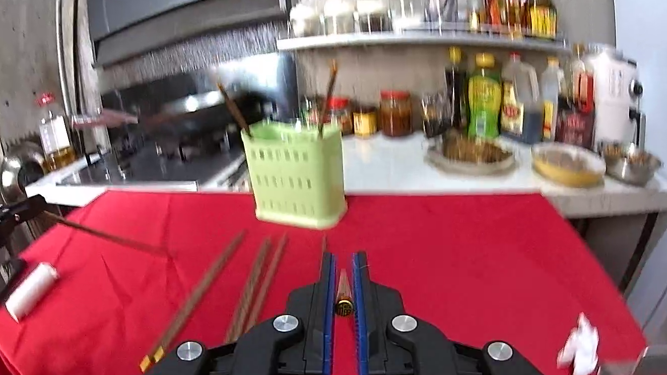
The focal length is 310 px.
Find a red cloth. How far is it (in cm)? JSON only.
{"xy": [485, 267], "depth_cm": 33.4}
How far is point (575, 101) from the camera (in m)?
0.59
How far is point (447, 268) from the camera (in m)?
0.34
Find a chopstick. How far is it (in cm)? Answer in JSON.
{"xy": [200, 290], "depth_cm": 32.6}
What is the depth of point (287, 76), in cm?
91.3
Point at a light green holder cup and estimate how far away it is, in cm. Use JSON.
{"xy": [294, 170], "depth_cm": 43.2}
